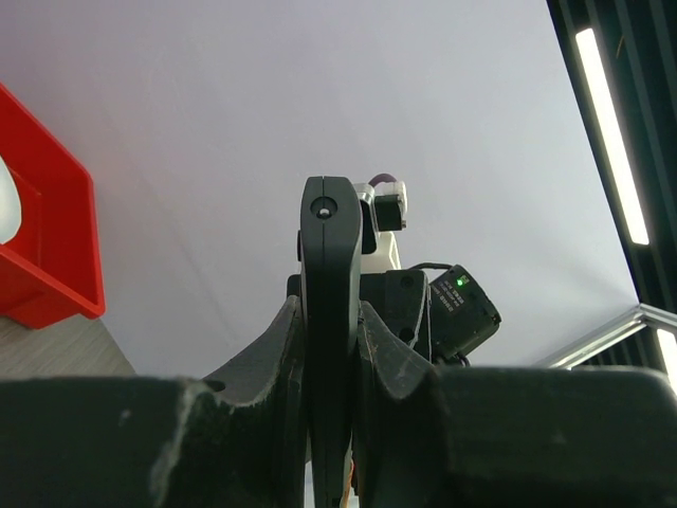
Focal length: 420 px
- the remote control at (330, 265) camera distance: 9.1 centimeters
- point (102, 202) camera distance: 66.3 centimeters
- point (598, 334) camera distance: 87.7 centimeters
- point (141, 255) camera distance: 69.0 centimeters
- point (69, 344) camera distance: 53.4 centimeters
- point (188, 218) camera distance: 69.1 centimeters
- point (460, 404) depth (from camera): 3.3 centimeters
